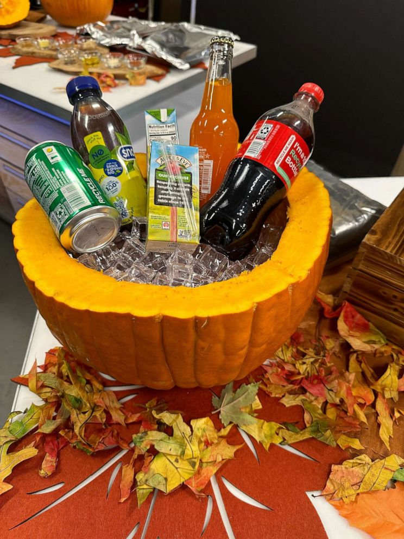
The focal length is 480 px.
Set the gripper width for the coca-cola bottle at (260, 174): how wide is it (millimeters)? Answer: 71 millimetres
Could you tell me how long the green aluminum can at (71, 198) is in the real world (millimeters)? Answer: 125 millimetres
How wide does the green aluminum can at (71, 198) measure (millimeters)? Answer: 60 millimetres
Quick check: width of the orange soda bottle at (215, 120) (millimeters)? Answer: 51 millimetres
